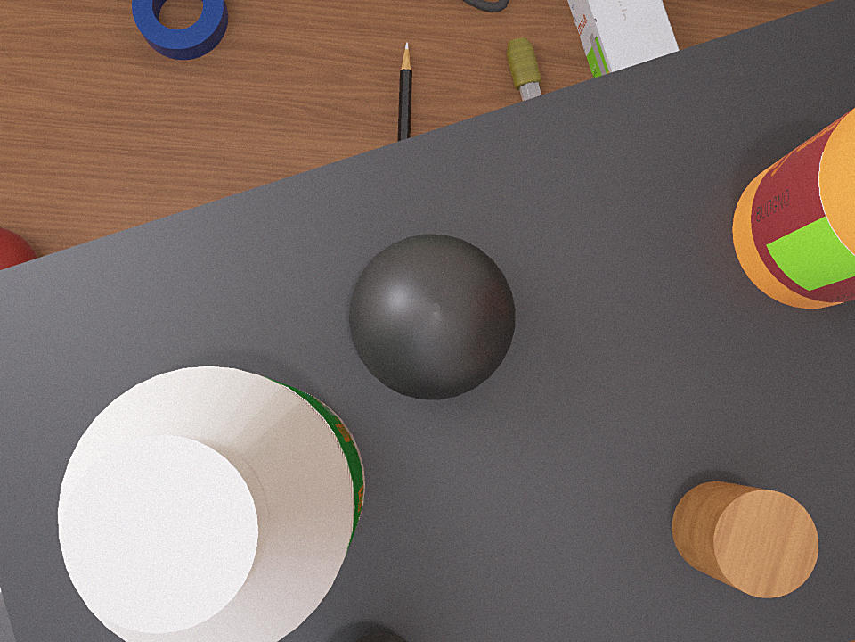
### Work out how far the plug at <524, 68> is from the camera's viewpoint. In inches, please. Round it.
about 25 inches

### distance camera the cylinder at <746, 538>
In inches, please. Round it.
about 9 inches

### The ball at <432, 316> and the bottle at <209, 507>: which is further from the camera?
the ball

